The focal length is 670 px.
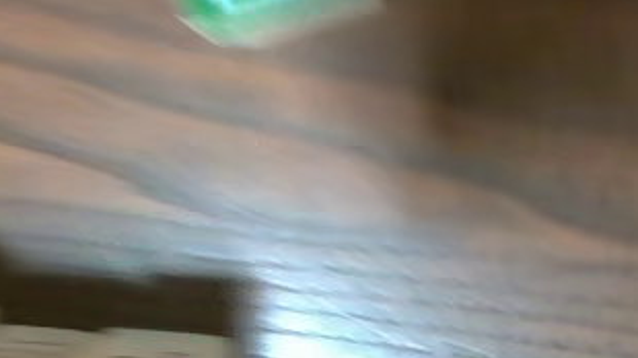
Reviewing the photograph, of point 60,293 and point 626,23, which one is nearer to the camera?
point 626,23

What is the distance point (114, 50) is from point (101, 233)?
0.131ft

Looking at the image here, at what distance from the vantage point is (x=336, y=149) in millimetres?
139

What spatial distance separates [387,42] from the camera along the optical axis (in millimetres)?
134

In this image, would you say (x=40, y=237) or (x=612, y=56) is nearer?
(x=612, y=56)

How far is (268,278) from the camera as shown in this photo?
0.479 feet

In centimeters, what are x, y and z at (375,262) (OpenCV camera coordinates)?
(1.2, 1.8, 14.2)

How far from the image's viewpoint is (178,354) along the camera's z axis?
14.1cm

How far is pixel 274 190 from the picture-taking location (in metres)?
0.14

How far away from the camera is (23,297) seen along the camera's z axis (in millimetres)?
155

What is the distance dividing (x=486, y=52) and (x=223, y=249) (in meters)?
0.07

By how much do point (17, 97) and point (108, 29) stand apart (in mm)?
26

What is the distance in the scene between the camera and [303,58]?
13.6cm

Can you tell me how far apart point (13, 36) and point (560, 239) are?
0.399 feet

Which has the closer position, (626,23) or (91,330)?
(626,23)

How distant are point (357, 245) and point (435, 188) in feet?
0.07

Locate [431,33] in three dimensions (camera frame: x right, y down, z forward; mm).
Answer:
(22, -28, 132)

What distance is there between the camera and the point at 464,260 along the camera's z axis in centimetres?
13.9

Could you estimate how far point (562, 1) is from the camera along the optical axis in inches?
5.05

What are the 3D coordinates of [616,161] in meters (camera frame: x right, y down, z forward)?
(0.058, -0.003, 0.132)

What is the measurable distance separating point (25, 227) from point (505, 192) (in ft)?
0.35
